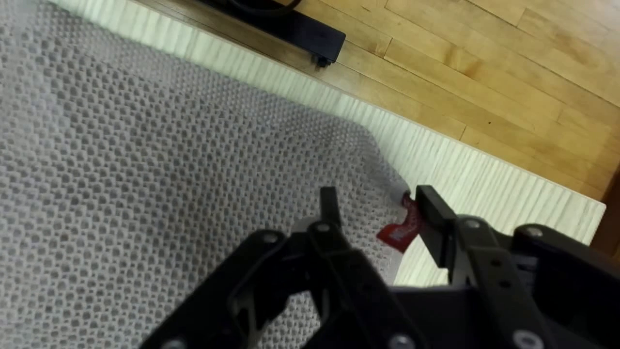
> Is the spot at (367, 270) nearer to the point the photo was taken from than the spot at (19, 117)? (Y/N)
Y
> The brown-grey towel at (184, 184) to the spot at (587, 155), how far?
115.6 cm
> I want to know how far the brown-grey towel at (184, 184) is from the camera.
19.3 cm
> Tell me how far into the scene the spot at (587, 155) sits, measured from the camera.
98.9 cm
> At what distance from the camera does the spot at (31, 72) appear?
18.0 cm
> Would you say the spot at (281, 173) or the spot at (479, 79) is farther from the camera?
the spot at (479, 79)
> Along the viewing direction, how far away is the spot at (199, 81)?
19.3 cm
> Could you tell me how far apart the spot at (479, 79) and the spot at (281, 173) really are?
88.2 cm
